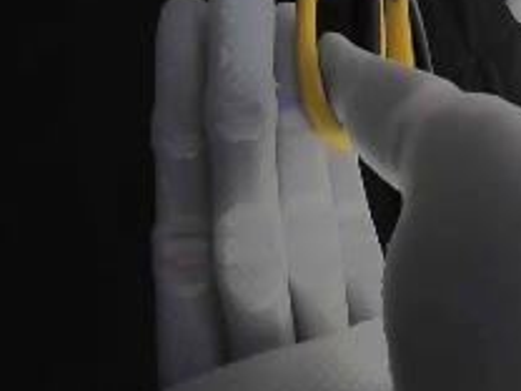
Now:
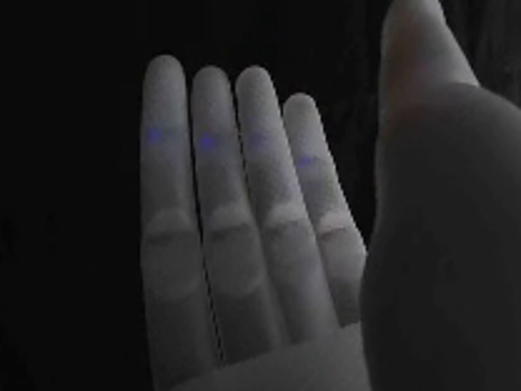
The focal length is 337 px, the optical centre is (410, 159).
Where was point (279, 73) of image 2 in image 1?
hidden
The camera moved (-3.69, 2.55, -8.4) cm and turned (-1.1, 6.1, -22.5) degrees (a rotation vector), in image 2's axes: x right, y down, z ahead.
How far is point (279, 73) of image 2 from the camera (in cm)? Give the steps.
Match in image 1: hidden, so can't triangulate
Depth by eye ≈ 55.1 cm
